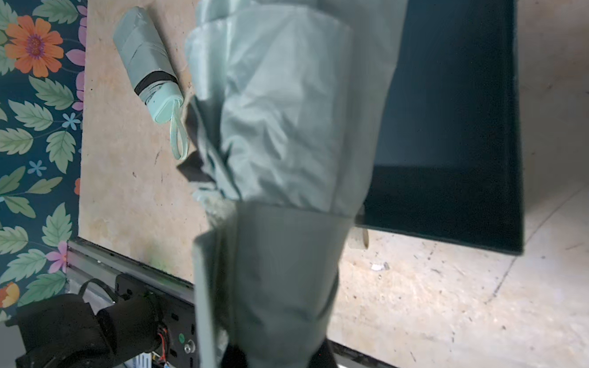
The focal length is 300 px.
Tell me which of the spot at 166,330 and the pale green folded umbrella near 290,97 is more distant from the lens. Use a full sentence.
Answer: Of the two, the spot at 166,330 and the pale green folded umbrella near 290,97, the farther is the spot at 166,330.
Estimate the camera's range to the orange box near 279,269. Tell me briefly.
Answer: There isn't an orange box in this view.
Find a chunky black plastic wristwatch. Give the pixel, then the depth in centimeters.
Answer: No chunky black plastic wristwatch in view, so I can't say.
